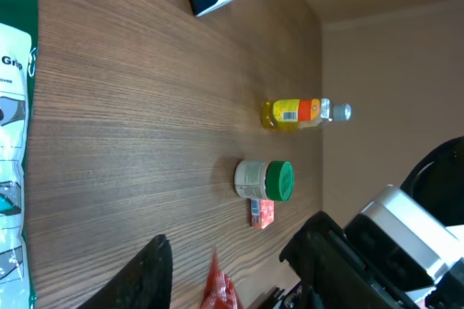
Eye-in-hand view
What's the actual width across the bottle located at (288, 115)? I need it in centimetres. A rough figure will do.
approximately 5 centimetres
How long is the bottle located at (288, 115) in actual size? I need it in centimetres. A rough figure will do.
approximately 16 centimetres
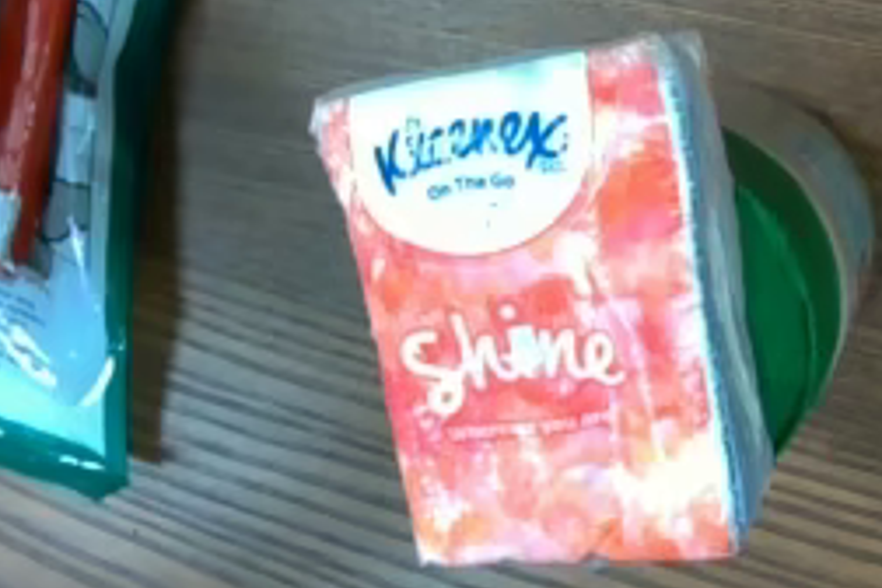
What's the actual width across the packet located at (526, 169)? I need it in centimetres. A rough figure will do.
approximately 5 centimetres
